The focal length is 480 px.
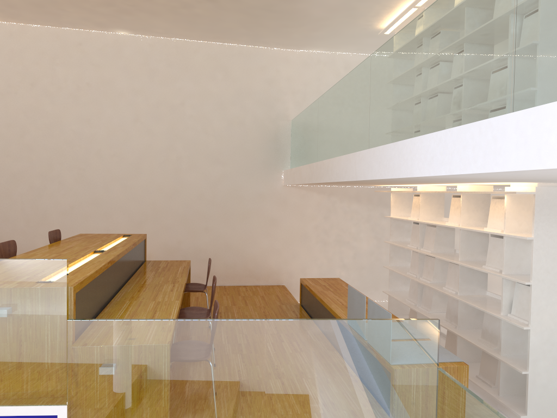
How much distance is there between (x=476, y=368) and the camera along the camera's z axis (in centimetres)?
449

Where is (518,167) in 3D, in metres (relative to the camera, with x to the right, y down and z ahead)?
(0.89, -0.15, 1.79)

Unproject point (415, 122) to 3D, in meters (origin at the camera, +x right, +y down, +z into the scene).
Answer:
(0.84, -0.53, 2.94)

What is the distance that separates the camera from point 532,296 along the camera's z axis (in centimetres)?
351

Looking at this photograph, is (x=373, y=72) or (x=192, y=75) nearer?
(x=373, y=72)

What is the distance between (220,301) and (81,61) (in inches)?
156

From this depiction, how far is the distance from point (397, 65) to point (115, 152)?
4.97m

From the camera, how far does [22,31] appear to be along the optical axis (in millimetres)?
6799

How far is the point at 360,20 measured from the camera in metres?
6.05

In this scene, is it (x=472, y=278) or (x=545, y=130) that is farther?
(x=472, y=278)

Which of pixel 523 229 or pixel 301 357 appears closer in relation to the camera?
pixel 301 357

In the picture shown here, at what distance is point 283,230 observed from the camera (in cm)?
745

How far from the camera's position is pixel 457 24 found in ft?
8.08

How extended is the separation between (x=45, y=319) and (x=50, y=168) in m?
5.00

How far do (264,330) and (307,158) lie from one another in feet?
12.6

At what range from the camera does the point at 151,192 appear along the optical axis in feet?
23.4

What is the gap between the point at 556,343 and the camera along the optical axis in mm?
3560

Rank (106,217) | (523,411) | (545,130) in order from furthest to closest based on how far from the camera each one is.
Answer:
(106,217), (523,411), (545,130)

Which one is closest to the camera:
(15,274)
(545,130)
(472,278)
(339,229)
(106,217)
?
(545,130)

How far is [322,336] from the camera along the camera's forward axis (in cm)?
262

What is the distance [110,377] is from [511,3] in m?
2.61

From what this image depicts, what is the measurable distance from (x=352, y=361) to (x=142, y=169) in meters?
5.28

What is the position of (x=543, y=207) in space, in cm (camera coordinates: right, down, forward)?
(192, -1, 350)
